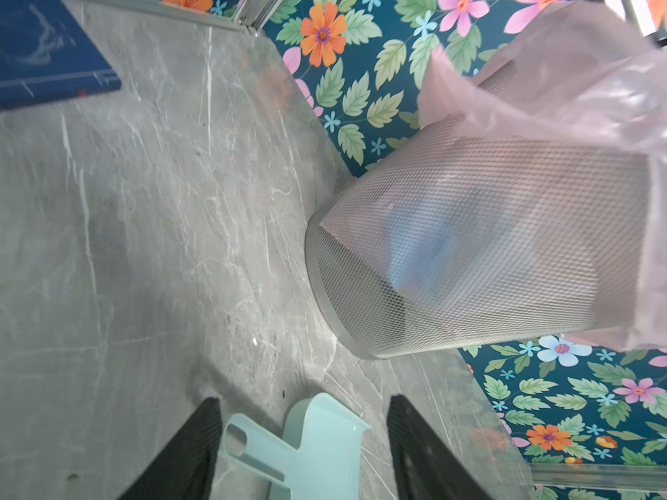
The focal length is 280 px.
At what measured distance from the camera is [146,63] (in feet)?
0.826

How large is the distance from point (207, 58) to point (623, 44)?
36.6 cm

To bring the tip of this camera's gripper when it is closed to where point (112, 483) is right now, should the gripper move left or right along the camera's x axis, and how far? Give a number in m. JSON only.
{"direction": "left", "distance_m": 0.105}

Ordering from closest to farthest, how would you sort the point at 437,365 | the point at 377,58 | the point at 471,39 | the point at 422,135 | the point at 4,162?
the point at 4,162
the point at 422,135
the point at 471,39
the point at 377,58
the point at 437,365

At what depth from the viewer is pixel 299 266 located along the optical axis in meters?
0.320

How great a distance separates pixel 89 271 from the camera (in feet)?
0.519

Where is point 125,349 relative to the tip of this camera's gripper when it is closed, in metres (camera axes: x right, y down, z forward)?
(-0.118, 0.005, 0.066)

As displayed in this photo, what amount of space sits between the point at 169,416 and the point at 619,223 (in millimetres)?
289

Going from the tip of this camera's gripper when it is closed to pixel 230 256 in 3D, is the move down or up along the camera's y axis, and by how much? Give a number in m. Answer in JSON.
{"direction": "up", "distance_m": 0.046}

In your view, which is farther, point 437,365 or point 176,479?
point 437,365

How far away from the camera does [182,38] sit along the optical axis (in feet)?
1.008

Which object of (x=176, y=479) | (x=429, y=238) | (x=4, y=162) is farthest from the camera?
(x=429, y=238)

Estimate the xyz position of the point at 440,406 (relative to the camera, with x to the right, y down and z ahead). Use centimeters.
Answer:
(17.4, 24.3, 47.8)

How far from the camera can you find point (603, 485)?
70.9cm

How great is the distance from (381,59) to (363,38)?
1.76 inches

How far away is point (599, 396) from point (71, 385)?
909mm

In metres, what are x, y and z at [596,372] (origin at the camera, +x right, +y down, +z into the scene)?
(0.544, 0.240, 0.635)

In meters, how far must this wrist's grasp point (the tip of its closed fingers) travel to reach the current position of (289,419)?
0.161

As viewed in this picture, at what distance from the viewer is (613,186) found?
0.172 metres

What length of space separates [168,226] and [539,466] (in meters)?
1.022

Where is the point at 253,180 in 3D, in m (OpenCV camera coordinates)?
(-0.093, -0.073, 0.311)

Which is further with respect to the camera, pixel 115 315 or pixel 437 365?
pixel 437 365

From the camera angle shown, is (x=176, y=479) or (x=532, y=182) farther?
(x=532, y=182)

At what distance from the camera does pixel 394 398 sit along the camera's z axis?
9.5cm

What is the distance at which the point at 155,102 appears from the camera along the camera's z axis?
243 millimetres

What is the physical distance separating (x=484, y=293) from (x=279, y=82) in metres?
0.417

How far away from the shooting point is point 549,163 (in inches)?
7.70
